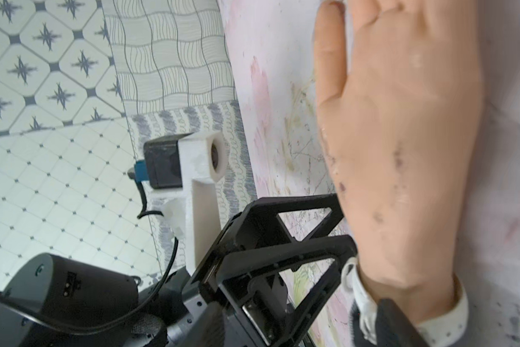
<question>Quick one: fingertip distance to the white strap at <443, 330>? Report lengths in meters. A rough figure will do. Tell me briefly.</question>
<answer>The gap between the jaw tips and the white strap at <443, 330> is about 0.07 meters.</answer>
